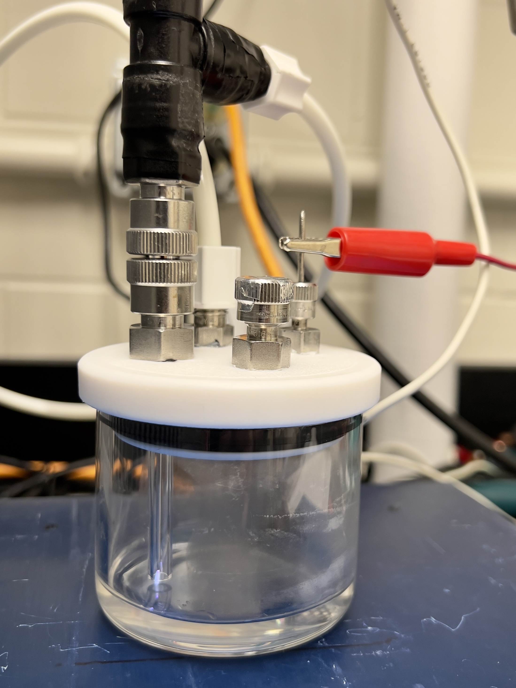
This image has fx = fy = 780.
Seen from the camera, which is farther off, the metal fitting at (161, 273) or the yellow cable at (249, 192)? The farther one is the yellow cable.
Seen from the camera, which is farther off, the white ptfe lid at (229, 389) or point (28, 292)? The farther one is point (28, 292).
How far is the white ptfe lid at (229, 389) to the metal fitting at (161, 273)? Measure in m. About 0.035 m, straight-line.
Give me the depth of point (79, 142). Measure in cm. Looks like 31.5 cm.
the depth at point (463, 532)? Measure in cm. I'd estimate 23.1 cm.
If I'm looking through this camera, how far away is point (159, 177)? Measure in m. 0.176 m or so.
